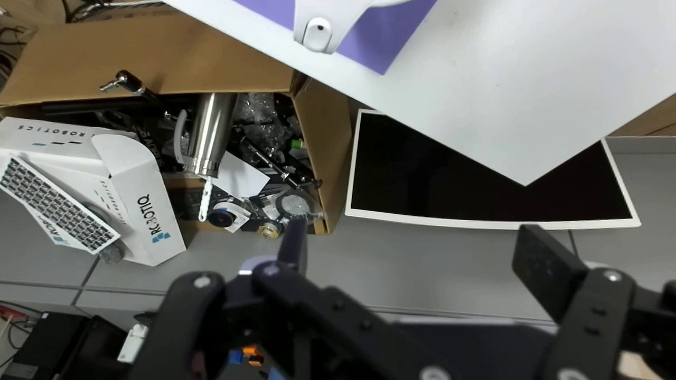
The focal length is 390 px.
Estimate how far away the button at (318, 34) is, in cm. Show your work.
True span ≈ 1.7 cm
Endpoints: (305, 31), (330, 38)
Apparent span = sqrt((330 - 305)^2 + (38 - 31)^2) = 26 px
Distance = focal length * true span / apparent span = 390 * 1.7 / 26 = 25.5 cm
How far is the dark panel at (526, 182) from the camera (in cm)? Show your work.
True span ≈ 73.9 cm
Endpoints: (351, 162), (628, 195)
Apparent span = sqrt((628 - 351)^2 + (195 - 162)^2) = 279 px
Distance = focal length * true span / apparent span = 390 * 73.9 / 279 = 103.3 cm
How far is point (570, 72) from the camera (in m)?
0.44
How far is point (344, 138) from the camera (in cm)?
117.6
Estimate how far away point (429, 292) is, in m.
1.08
